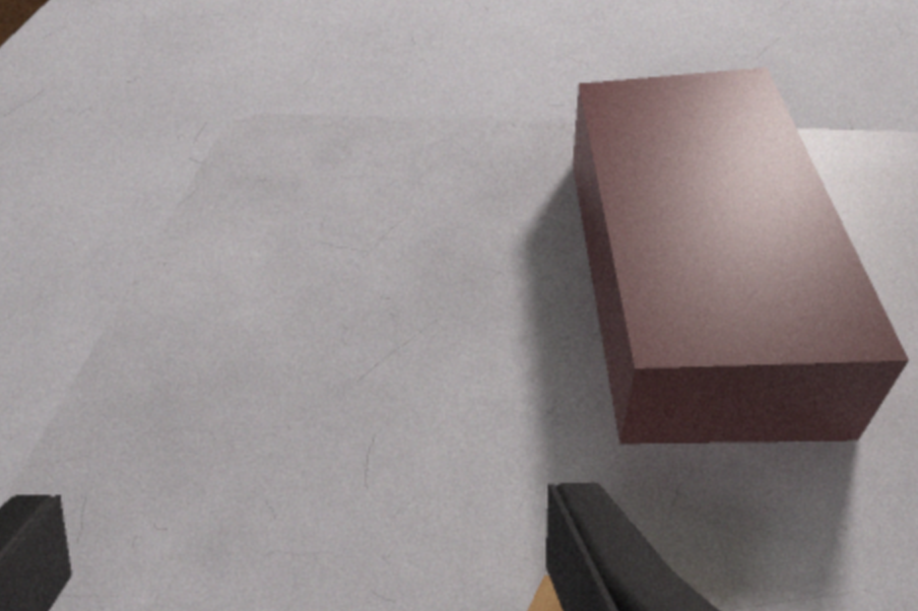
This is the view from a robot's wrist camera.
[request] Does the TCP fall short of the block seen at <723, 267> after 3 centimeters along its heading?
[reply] yes
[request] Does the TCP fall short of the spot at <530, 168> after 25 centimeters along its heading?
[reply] no
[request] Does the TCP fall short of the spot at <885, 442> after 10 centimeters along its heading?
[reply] no
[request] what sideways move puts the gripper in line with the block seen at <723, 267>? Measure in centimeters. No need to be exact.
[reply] right 8
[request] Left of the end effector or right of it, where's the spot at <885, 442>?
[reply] right
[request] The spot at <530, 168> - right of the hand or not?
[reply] yes
